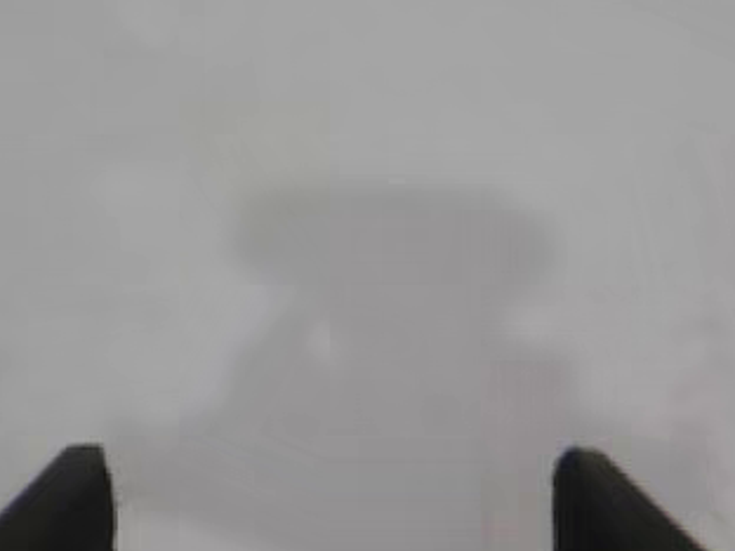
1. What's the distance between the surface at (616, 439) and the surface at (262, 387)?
Estimated: 10.4 centimetres.
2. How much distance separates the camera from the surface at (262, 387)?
It's roughly 36.0 centimetres from the lens.
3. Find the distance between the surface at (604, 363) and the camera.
It's about 35.7 centimetres away.
